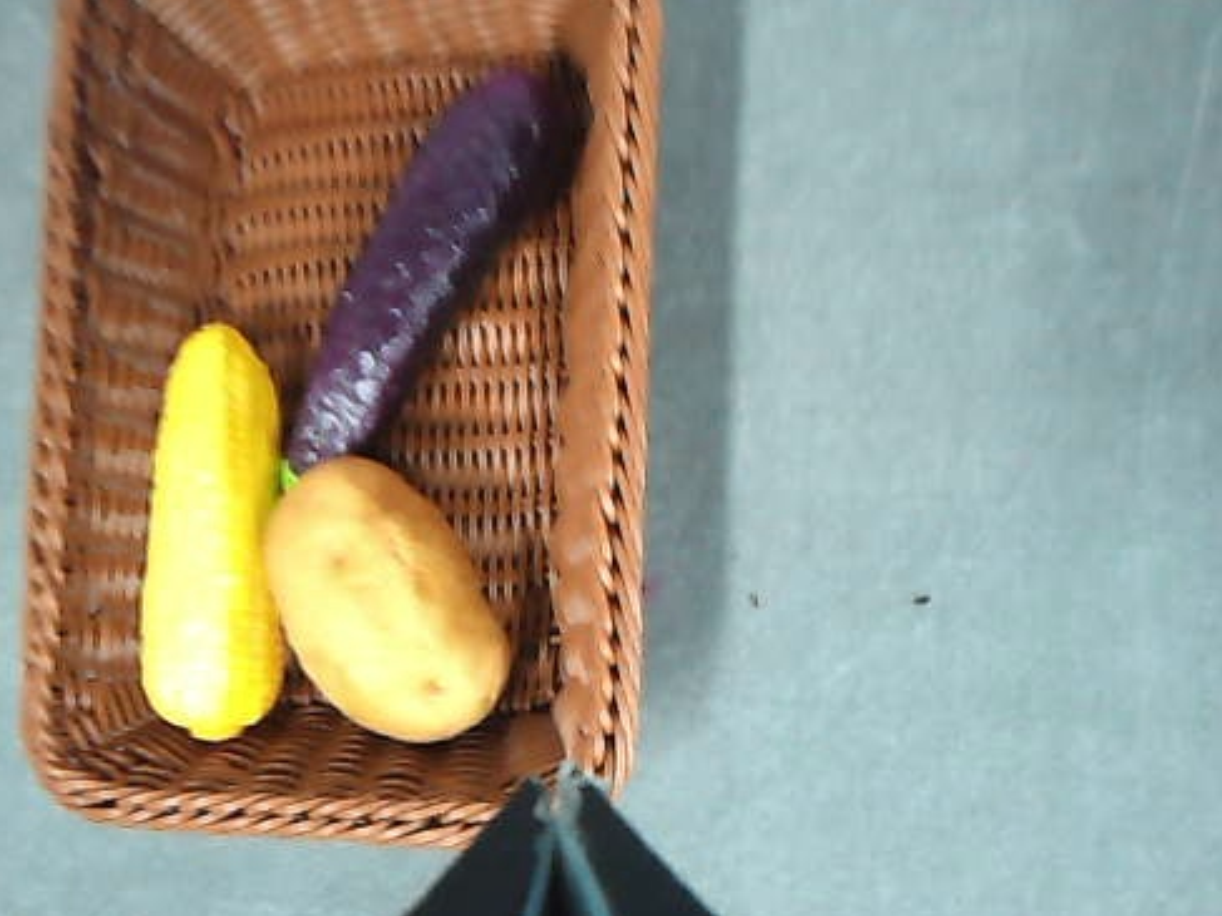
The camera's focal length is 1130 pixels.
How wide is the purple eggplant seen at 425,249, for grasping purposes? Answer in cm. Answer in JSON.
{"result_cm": 3.4}
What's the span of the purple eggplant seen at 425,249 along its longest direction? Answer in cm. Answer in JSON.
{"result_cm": 15.7}
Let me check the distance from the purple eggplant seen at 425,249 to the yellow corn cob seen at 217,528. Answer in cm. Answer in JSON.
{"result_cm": 10.7}
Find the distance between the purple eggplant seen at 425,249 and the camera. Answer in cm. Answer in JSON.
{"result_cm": 34.5}
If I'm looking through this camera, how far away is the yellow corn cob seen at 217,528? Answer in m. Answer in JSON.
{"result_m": 0.349}
